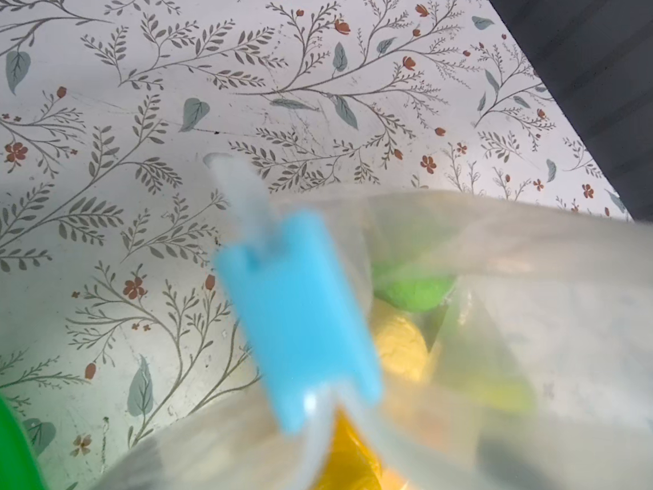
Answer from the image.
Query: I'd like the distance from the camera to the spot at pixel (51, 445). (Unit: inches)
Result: The spot at pixel (51, 445) sits about 8.4 in away.
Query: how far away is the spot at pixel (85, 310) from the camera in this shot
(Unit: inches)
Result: Approximately 9.3 in.
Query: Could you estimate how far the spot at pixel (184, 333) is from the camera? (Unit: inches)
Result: It's roughly 9.9 in from the lens.
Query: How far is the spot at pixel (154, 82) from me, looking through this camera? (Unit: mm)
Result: Close to 292 mm.
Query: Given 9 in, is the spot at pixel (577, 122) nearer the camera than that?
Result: no
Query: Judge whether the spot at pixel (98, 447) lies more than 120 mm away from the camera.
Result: yes
